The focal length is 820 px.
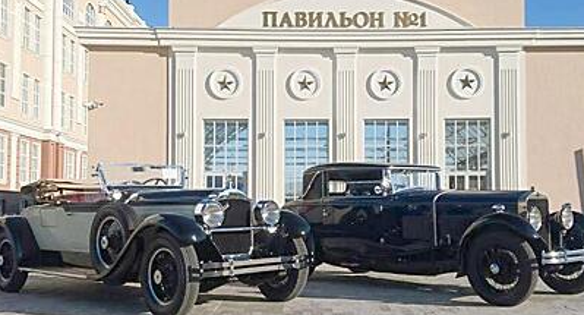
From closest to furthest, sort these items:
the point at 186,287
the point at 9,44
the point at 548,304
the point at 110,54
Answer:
1. the point at 186,287
2. the point at 548,304
3. the point at 110,54
4. the point at 9,44

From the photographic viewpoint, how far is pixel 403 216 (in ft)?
33.8

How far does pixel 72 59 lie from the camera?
50.9 meters

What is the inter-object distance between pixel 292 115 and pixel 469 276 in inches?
750

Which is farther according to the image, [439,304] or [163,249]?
[439,304]

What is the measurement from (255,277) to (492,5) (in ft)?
76.2

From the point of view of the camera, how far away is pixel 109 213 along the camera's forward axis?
29.0ft

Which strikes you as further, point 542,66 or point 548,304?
point 542,66

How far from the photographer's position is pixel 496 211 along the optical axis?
9512 mm

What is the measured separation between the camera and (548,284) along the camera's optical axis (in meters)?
10.6

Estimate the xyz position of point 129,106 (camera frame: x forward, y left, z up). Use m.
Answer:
(27.68, 5.52, 1.74)

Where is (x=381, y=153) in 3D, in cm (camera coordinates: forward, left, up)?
(2853, -308, 16)

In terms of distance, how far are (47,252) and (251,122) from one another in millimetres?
18361

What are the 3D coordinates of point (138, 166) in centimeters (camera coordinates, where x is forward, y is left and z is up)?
(952, 179, -10)

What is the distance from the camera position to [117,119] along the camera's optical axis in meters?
27.7

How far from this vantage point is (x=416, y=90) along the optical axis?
1114 inches

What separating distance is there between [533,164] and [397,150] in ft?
15.1

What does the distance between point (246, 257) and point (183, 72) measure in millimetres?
19681

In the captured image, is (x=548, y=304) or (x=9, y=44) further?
(x=9, y=44)

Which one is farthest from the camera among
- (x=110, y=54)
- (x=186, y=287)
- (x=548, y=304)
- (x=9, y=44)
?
(x=9, y=44)

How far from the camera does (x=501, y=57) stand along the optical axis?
2819cm

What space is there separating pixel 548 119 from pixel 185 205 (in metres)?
22.0

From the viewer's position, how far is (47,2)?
44.7 m
